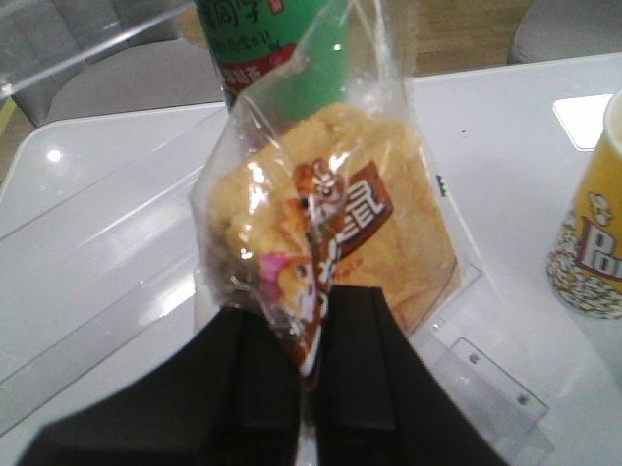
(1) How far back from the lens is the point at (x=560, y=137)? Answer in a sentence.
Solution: The distance between the lens and the point at (x=560, y=137) is 21.6 inches.
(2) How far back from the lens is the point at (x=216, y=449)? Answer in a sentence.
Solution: The distance between the lens and the point at (x=216, y=449) is 2.7 inches.
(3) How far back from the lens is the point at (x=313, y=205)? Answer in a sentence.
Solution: The distance between the lens and the point at (x=313, y=205) is 4.3 inches.
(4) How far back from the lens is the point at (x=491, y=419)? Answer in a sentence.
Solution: The distance between the lens and the point at (x=491, y=419) is 15.0 inches.
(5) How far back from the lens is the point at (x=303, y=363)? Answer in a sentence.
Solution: The distance between the lens and the point at (x=303, y=363) is 3.7 inches.
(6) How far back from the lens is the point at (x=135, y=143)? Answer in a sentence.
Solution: The distance between the lens and the point at (x=135, y=143) is 24.0 inches.
